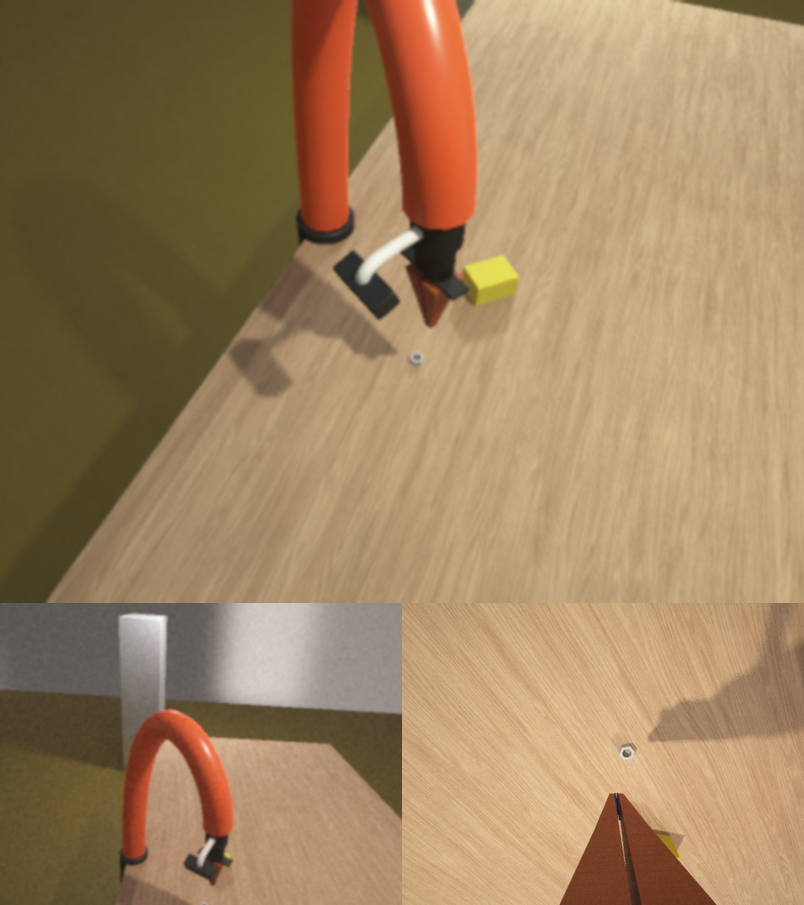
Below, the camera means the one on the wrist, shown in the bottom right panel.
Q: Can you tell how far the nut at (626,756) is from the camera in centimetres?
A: 23.9 centimetres
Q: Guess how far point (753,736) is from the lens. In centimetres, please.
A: 23.6 centimetres
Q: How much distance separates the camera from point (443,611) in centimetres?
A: 18.4 centimetres
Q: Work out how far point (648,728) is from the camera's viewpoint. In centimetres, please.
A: 23.0 centimetres
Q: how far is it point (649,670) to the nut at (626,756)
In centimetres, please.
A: 9.6 centimetres
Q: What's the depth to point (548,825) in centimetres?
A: 28.7 centimetres
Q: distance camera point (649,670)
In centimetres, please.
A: 20.6 centimetres
